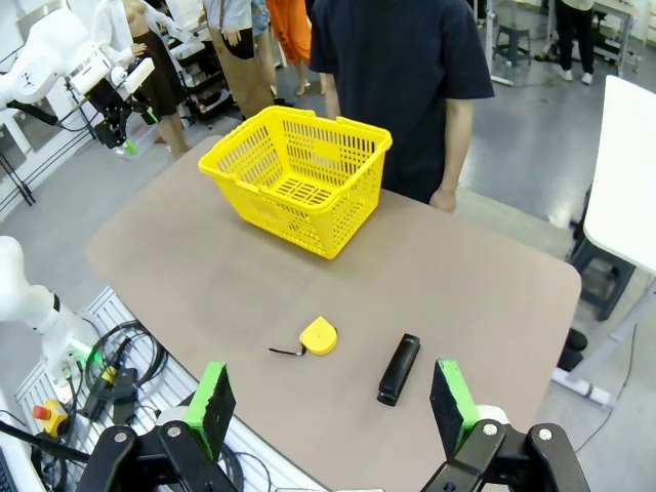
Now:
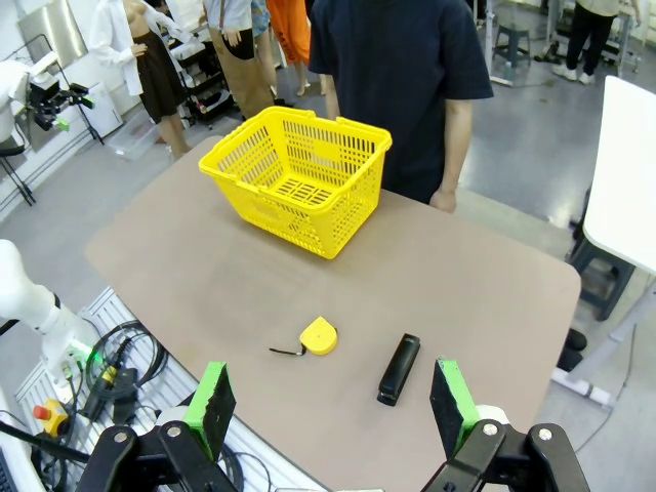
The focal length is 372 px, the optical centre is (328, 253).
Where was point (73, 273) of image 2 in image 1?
[73, 272]
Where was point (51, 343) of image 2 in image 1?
[51, 343]
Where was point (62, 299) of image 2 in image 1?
[61, 299]
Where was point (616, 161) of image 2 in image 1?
[616, 161]
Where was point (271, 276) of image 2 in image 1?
[271, 276]
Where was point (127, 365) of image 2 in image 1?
[127, 365]
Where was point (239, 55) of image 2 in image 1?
[239, 55]
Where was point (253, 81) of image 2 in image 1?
[253, 81]
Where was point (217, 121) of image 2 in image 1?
[217, 121]
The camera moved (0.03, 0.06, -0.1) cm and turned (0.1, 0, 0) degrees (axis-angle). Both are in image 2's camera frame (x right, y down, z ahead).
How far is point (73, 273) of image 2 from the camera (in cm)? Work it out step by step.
Match in image 1: (73, 272)
Lens distortion: too large to triangulate
Estimated depth ≈ 224.7 cm
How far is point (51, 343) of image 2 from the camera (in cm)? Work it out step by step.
Match in image 1: (51, 343)
Lens distortion: too large to triangulate
Estimated depth ≈ 77.9 cm
